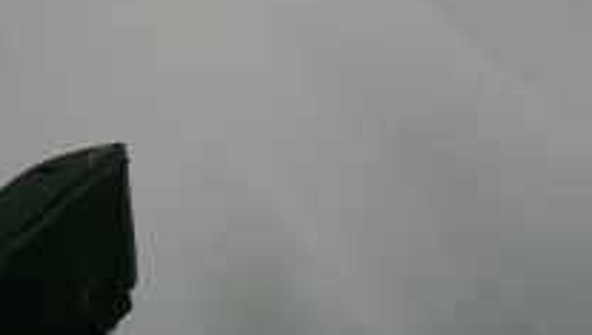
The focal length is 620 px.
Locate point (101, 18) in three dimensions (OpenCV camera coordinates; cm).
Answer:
(-6.1, -4.7, 20.3)

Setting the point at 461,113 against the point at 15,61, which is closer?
the point at 461,113

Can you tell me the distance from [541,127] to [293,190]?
0.217 ft

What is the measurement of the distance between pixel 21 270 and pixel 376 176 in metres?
0.10

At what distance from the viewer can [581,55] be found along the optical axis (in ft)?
0.55

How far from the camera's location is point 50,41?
19.9 centimetres

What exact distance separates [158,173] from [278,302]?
0.05 metres

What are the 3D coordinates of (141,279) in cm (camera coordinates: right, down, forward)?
(-3.4, 2.5, 14.8)

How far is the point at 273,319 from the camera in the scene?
0.14 m

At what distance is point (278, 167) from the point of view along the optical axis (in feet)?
0.53

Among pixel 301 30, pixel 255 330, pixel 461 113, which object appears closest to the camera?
pixel 255 330

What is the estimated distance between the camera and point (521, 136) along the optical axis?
155 mm

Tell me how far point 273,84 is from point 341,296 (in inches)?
2.59

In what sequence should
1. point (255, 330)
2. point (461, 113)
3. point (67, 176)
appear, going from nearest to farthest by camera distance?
point (67, 176) < point (255, 330) < point (461, 113)

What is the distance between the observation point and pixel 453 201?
0.15 meters

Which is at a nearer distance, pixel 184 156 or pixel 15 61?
pixel 184 156

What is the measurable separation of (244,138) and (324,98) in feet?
0.08

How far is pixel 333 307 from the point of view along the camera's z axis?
0.14 meters

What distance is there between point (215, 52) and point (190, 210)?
0.174 ft

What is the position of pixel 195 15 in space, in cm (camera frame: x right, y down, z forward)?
(-3.1, -4.8, 19.7)

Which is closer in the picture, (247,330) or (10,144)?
(247,330)

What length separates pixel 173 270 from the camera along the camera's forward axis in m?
0.15

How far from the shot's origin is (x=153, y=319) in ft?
0.47
